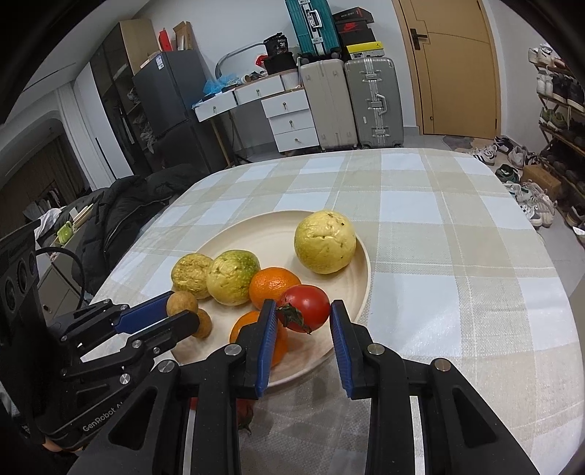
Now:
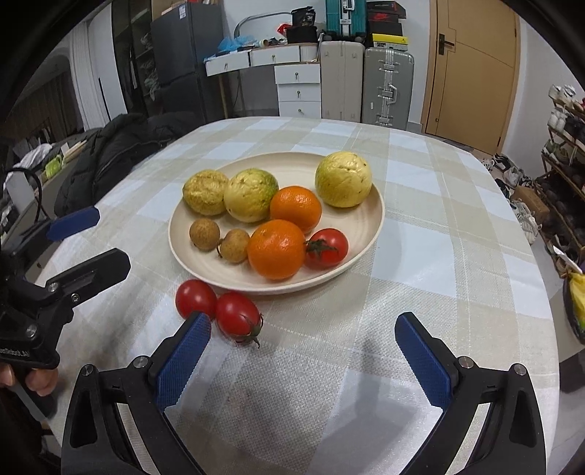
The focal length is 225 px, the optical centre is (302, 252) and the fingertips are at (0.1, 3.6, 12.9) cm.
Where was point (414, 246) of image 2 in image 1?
[412, 302]
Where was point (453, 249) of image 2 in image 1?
[458, 293]
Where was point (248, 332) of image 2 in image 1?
[240, 422]
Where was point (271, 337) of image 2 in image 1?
[264, 421]
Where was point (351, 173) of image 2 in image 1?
[328, 239]
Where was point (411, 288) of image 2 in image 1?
[407, 356]
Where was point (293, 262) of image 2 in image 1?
[272, 356]
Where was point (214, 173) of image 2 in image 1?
[195, 258]
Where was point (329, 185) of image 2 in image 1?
[308, 257]
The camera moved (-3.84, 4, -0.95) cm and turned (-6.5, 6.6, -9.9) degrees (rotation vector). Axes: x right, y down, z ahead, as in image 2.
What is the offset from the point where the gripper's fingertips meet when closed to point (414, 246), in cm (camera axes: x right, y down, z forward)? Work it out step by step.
In image 1: (412, 302)
Lens distortion: too large to triangulate
Depth by eye ≈ 18.4 cm
Right of the camera ≈ 10.0 cm
Down from the camera ≈ -0.5 cm
From the fingertips = (right, down, depth) - fingertips = (10.0, -0.5, 18.4) - (0.1, 3.6, 12.9) = (9.9, -4.1, 5.5) cm
Between the fingers? no
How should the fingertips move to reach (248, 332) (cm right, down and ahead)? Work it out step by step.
In image 1: (240, 422)
Lens distortion: too large to triangulate
Depth by eye ≈ 12.2 cm
Right of the camera ≈ -3.1 cm
Down from the camera ≈ 4.6 cm
From the fingertips = (right, down, depth) - fingertips = (-3.1, 4.6, 12.2) - (0.1, 3.6, 12.9) = (-3.2, 1.0, -0.7) cm
Between the fingers? maybe
